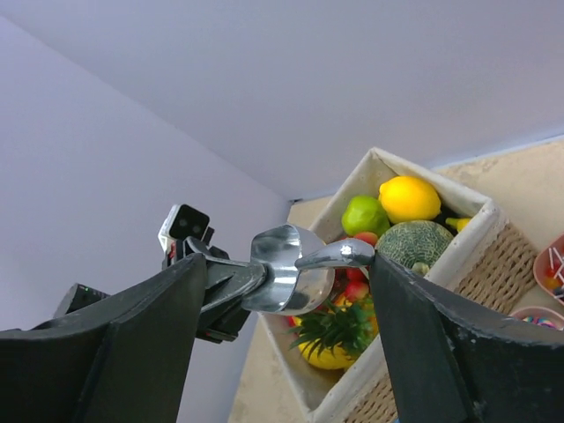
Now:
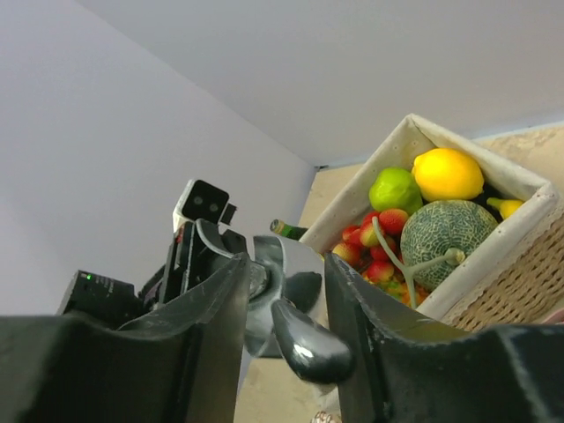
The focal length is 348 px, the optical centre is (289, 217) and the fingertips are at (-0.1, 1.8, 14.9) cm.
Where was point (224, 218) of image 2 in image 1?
[205, 239]
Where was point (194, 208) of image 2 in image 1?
[179, 229]
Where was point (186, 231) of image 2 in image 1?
[178, 247]
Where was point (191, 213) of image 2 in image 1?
[177, 234]
